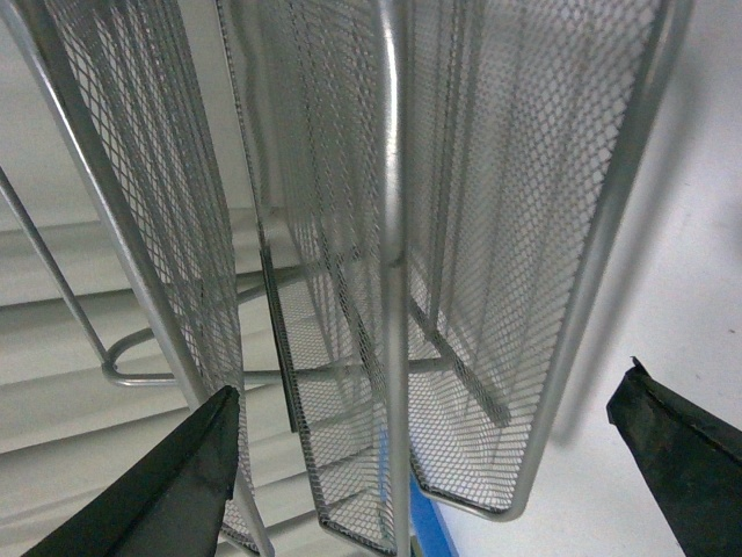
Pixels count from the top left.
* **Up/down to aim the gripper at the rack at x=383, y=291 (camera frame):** up
